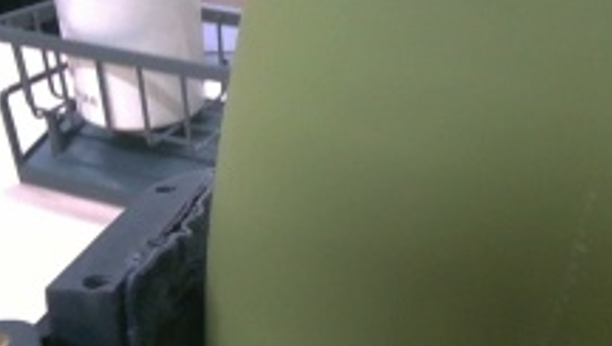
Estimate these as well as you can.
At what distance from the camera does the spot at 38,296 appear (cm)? 32.5
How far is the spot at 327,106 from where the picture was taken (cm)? 5.9
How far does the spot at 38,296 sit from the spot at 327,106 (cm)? 30.5
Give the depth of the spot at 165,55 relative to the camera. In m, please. 0.358
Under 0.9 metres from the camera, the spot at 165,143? yes
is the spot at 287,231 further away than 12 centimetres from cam no
